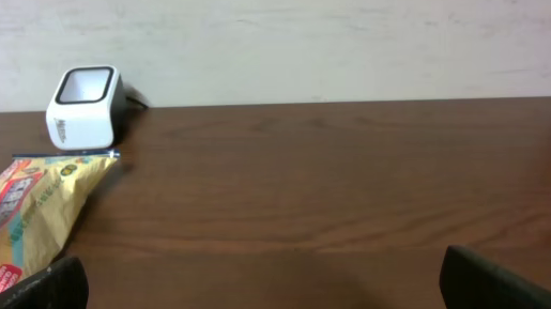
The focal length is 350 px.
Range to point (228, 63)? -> Somewhere near 57.8 cm.
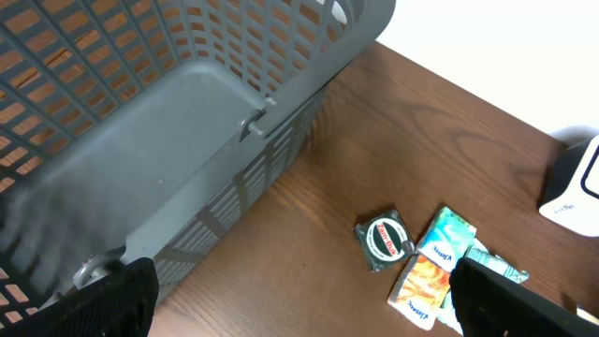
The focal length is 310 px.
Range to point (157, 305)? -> Somewhere near 36.5 cm.
